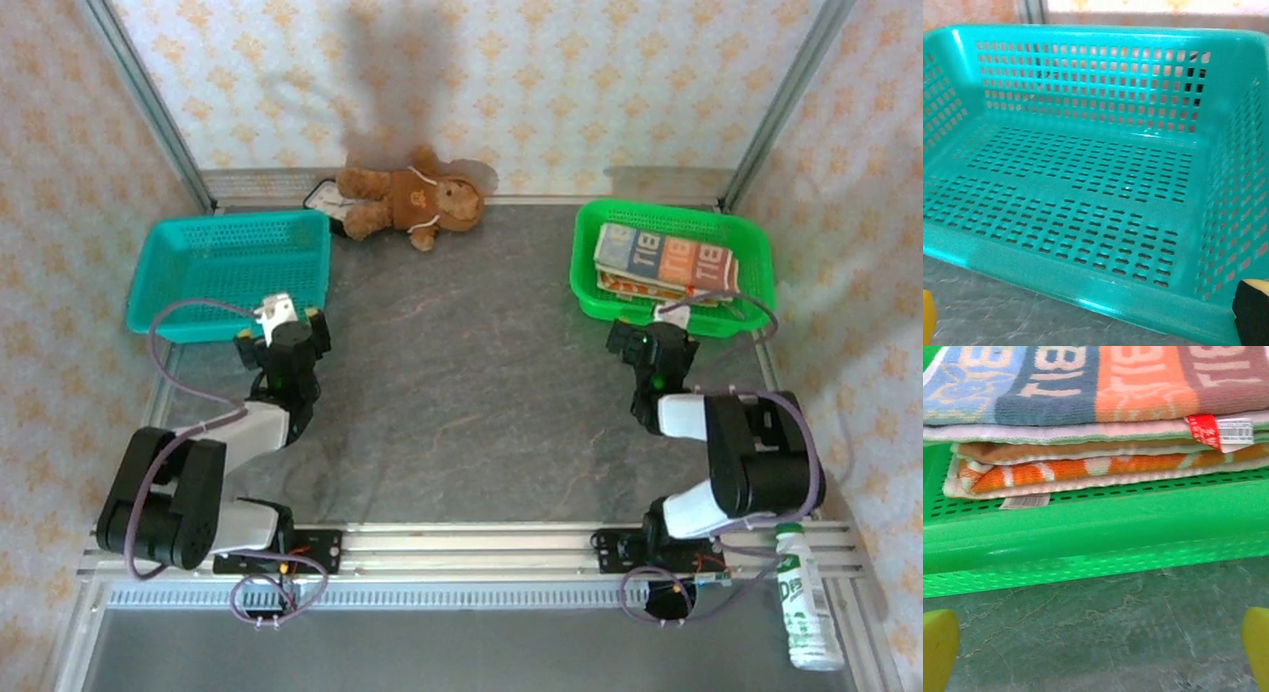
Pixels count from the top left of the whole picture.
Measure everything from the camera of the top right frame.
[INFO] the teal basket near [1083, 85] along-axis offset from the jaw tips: 24 centimetres
